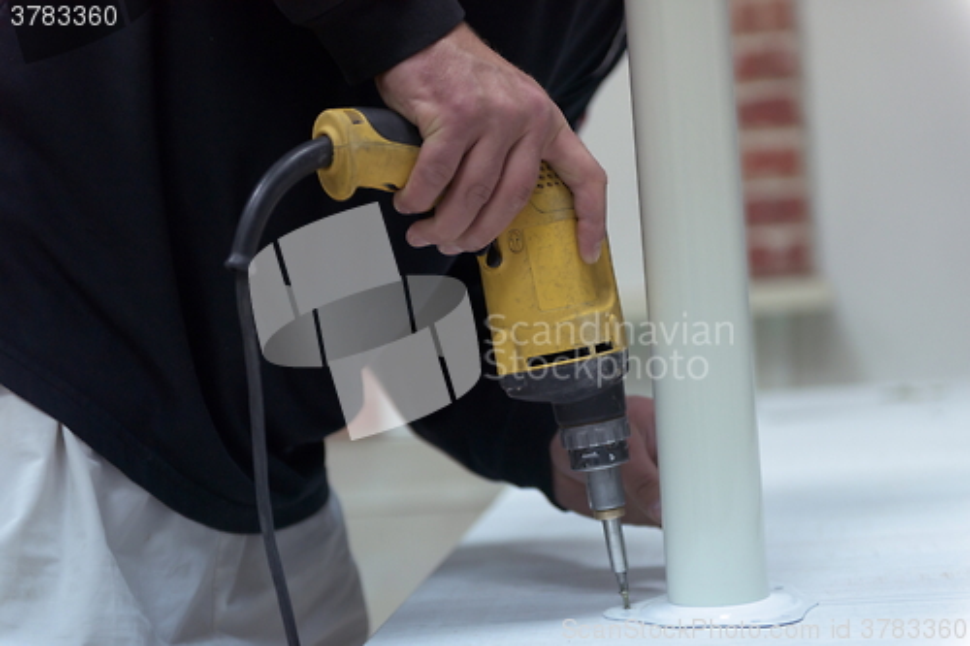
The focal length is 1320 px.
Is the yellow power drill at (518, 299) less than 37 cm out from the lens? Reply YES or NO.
NO

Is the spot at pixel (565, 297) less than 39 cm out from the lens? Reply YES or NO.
NO

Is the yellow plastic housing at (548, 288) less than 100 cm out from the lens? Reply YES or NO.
YES

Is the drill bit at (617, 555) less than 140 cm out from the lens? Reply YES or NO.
YES

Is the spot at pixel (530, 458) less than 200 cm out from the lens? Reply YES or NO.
YES

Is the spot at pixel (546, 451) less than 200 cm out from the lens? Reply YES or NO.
YES

